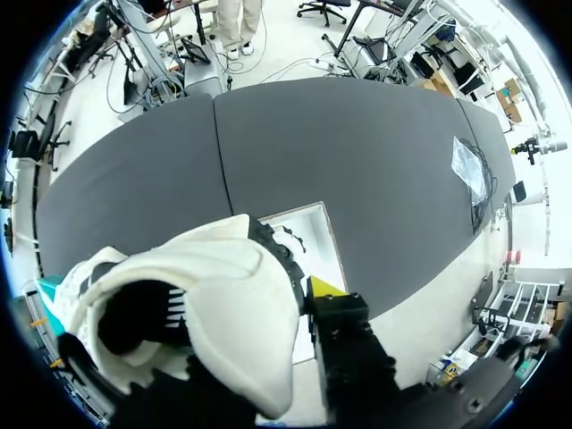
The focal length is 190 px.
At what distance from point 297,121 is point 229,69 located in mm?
1376

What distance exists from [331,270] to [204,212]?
0.942 ft

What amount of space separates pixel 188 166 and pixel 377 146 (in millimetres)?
486

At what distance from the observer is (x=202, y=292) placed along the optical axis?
0.064 m

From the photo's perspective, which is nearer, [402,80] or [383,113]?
[383,113]

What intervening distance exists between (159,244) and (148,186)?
5.62 inches

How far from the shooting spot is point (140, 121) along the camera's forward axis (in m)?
0.363

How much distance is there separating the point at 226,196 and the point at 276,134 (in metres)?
0.183

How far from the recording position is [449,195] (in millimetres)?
495

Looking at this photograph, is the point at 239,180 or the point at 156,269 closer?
the point at 156,269

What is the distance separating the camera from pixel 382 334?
1252 millimetres

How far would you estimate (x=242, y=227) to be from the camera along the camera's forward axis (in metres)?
0.120

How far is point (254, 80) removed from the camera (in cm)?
123.4

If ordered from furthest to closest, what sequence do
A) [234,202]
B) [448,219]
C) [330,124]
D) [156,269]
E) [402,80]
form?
[402,80], [448,219], [330,124], [234,202], [156,269]

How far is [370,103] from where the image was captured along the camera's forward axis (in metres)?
0.469

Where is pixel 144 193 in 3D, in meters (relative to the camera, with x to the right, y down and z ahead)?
(-0.355, -0.041, 0.356)

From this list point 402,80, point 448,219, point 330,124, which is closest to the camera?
point 330,124

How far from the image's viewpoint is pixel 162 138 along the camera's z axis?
372mm

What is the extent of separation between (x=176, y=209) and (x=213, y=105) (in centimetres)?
27.3

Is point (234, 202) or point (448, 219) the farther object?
point (448, 219)

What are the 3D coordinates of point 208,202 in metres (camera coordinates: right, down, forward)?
(-0.176, -0.017, 0.381)

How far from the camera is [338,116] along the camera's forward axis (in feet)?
1.462

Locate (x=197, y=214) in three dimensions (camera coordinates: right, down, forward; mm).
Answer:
(-202, 8, 375)
